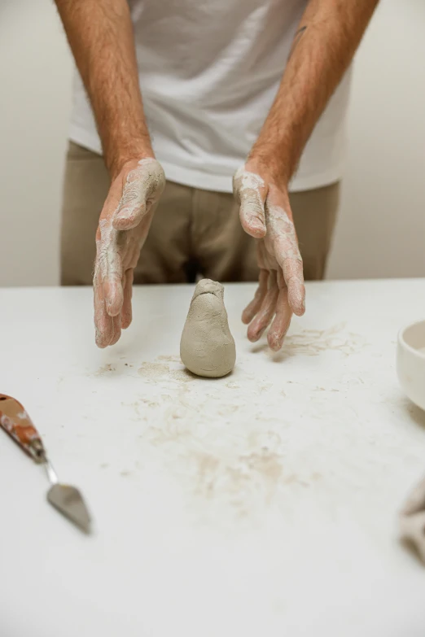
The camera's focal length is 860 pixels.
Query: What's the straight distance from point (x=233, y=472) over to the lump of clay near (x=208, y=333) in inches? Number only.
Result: 6.6
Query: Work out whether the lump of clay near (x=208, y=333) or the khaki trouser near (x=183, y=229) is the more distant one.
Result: khaki trouser
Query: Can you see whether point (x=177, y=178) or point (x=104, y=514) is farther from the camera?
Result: point (x=177, y=178)
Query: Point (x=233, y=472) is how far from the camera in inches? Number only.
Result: 26.2
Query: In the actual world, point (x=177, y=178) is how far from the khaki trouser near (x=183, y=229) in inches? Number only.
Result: 2.9
